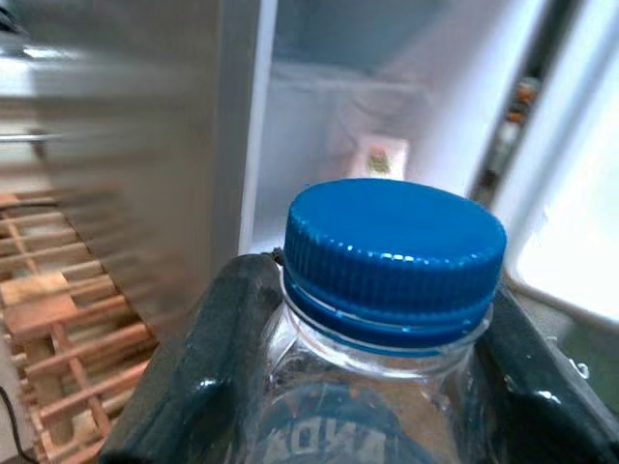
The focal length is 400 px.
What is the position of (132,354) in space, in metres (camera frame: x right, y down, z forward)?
(-0.163, 0.110, 0.355)

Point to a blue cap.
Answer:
(395, 254)

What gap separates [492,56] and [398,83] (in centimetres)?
11.7

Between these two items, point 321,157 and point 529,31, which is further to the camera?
point 321,157

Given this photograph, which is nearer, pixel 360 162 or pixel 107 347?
pixel 107 347

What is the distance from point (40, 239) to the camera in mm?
469

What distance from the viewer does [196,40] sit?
0.203 m

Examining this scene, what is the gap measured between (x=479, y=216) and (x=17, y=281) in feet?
1.501

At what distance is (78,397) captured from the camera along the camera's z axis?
29.7 centimetres

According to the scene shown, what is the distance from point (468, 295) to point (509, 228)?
461mm

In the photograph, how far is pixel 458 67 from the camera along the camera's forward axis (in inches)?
18.27

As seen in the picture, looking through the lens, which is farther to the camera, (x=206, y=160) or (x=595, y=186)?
(x=595, y=186)

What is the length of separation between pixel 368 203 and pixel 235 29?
15.9 centimetres

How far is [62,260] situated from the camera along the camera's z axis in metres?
0.436

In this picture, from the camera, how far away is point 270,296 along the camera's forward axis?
75 mm

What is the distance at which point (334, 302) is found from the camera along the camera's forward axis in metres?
0.060

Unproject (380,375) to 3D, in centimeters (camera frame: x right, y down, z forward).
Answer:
(1.1, 2.3, 6.4)

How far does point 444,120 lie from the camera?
1.615 feet
